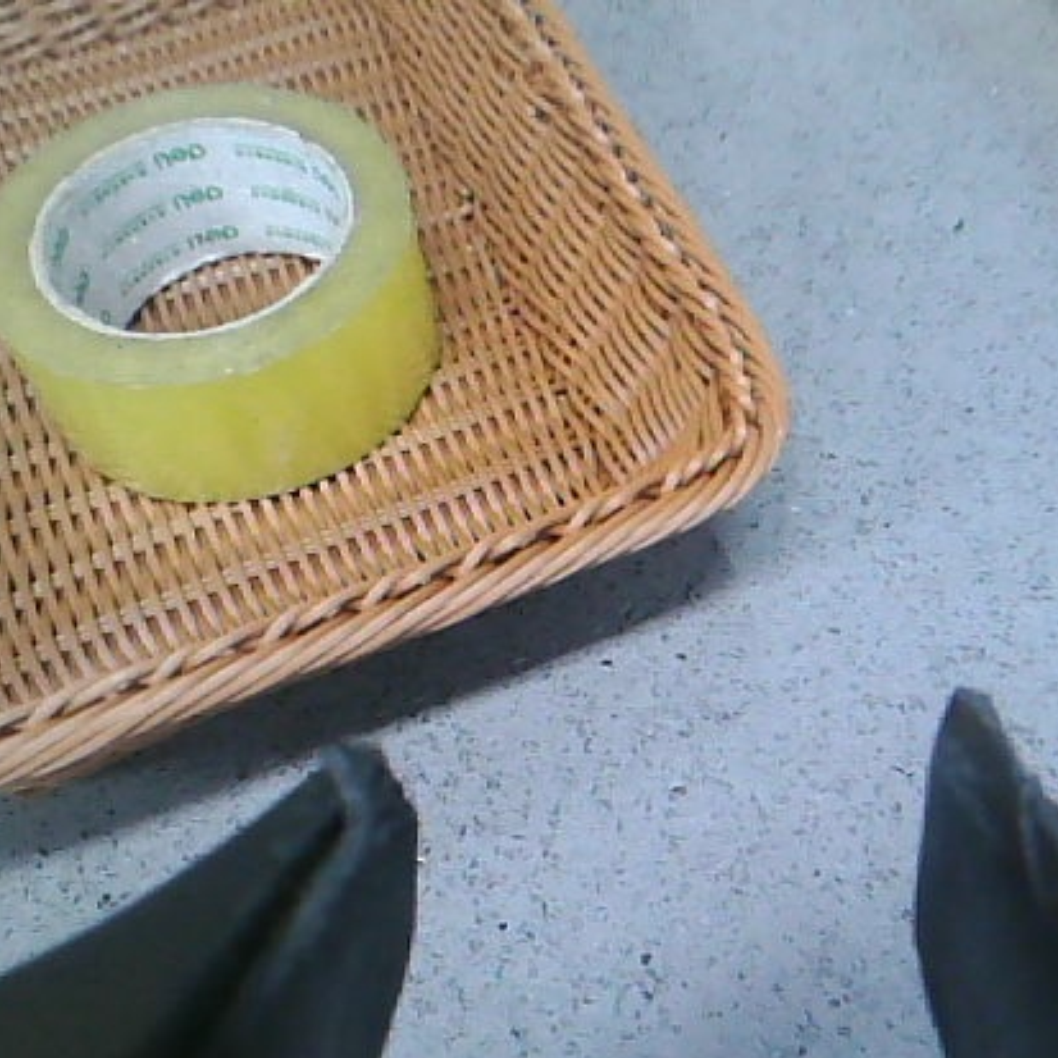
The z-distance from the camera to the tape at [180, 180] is 359 mm.
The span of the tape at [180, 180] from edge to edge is 102 mm.
